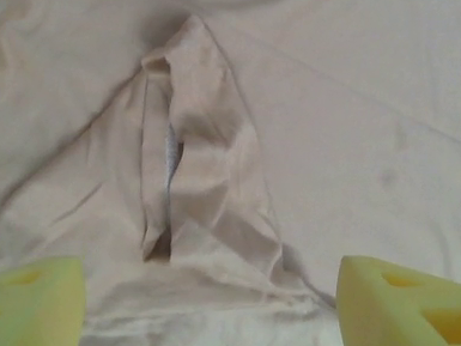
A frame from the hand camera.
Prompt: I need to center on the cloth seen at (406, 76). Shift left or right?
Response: Right

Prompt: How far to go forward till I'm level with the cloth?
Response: 18.1 centimetres

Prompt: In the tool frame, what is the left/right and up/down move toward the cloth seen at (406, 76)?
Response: Right by 11.3 centimetres, down by 2.7 centimetres

